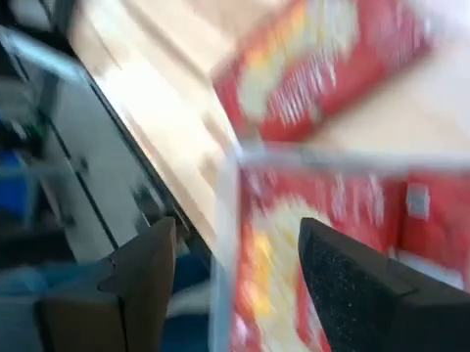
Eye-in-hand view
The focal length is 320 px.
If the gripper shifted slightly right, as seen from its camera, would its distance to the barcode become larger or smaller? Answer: Smaller.
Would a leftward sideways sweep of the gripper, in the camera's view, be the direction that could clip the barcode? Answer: No.
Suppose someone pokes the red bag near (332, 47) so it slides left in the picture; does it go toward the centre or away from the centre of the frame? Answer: Toward the centre.
